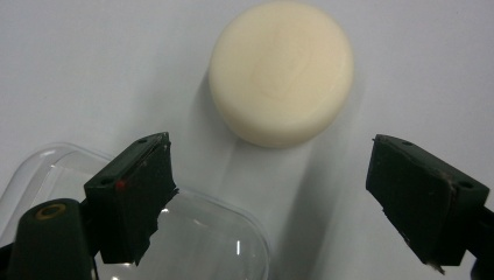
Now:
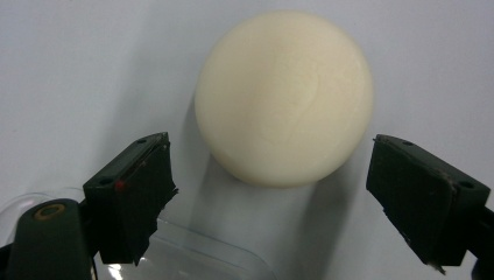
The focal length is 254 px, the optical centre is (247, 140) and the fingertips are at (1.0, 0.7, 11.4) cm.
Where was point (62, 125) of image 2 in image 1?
[89, 94]
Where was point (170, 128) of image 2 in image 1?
[185, 99]
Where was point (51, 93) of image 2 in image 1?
[82, 68]
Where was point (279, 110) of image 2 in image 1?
[278, 73]
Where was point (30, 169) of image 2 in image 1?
[55, 129]
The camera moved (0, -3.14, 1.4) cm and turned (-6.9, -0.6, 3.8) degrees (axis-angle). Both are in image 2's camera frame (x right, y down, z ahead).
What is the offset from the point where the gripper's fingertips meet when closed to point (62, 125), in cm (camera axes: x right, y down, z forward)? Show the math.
In image 1: (89, 94)
Lens distortion: small
Corrected for the turn = (89, 94) rotated by (6.9, 0.6, -3.8) degrees = (85, 73)
Shift in y = 73 - 125 = -52 px
Pixels from centre = 73 - 140 = -67 px
Depth = (focal length * move down - pixels from centre * move ahead) / shift = (254 * (-3.14) - (-67) * 1.4) / (-52) = (-797.56 - (-93.8)) / (-52) = -703.76 / (-52) = 13.5 cm
Right of the camera = (x - centre x) * depth / focal length = (62 - 247) * 13.5 / 254 = -9.8 cm
Down from the camera = (y - centre y) * depth / focal length = (125 - 140) * 13.5 / 254 = -0.8 cm
From the fingertips = (right, down, depth) - fingertips = (-9.8, -0.8, 13.5) - (1.0, 0.7, 11.4) = (-10.8, -1.5, 2.1) cm
Between the fingers? no
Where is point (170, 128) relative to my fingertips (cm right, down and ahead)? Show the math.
In image 1: (185, 99)
Lens distortion: small
Corrected for the turn = (185, 99) rotated by (6.9, 0.6, -3.8) degrees = (183, 71)
Shift in y = 71 - 128 = -57 px
Pixels from centre = 71 - 140 = -69 px
Depth = (focal length * move down - pixels from centre * move ahead) / shift = (254 * (-3.14) - (-69) * 1.4) / (-57) = (-797.56 - (-96.6)) / (-57) = -700.96 / (-57) = 12.3 cm
Right of the camera = (x - centre x) * depth / focal length = (170 - 247) * 12.3 / 254 = -3.7 cm
Down from the camera = (y - centre y) * depth / focal length = (128 - 140) * 12.3 / 254 = -0.6 cm
From the fingertips = (right, down, depth) - fingertips = (-3.7, -0.6, 12.3) - (1.0, 0.7, 11.4) = (-4.7, -1.3, 0.9) cm
Between the fingers? maybe
